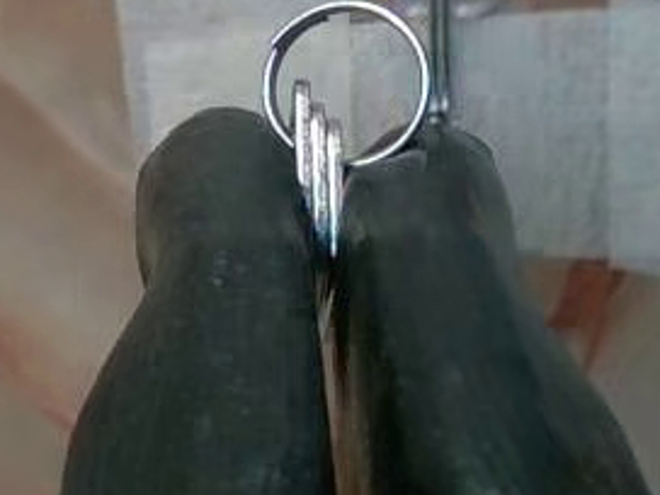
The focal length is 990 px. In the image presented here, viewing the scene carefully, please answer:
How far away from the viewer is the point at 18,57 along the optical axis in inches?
5.36

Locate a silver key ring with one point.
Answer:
[345, 76]

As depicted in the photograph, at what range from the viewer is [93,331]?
158 millimetres

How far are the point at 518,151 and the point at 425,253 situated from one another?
37 millimetres

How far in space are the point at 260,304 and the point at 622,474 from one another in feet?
0.086

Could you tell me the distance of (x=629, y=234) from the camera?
125 millimetres

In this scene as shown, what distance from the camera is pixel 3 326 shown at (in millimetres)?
163

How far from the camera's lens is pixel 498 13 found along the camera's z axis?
0.115 meters

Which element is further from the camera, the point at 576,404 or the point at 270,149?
the point at 270,149

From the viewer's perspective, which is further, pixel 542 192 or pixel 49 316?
pixel 49 316

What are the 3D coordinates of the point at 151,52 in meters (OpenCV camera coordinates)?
(-0.024, -0.026, 0.129)

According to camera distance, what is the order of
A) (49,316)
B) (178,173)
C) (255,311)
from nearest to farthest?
(255,311)
(178,173)
(49,316)

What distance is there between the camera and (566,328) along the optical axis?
13.3 centimetres

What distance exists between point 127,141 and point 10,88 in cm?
2.0

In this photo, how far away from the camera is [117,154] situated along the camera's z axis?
5.48 inches

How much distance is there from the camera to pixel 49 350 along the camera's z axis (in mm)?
163

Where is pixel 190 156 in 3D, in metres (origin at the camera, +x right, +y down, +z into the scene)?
(-0.016, -0.010, 0.111)
